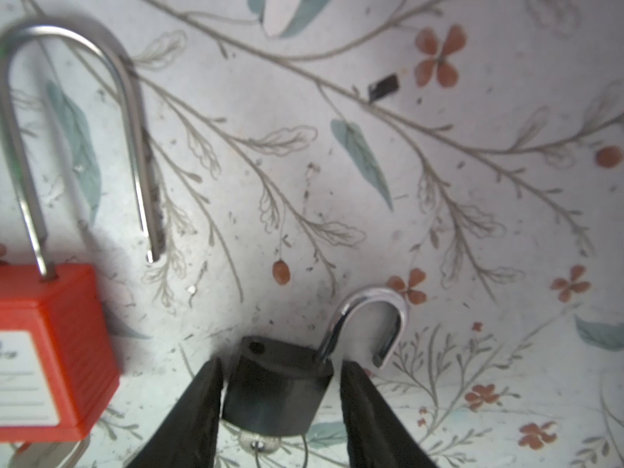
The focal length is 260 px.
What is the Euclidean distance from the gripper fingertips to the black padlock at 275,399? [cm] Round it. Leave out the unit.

1

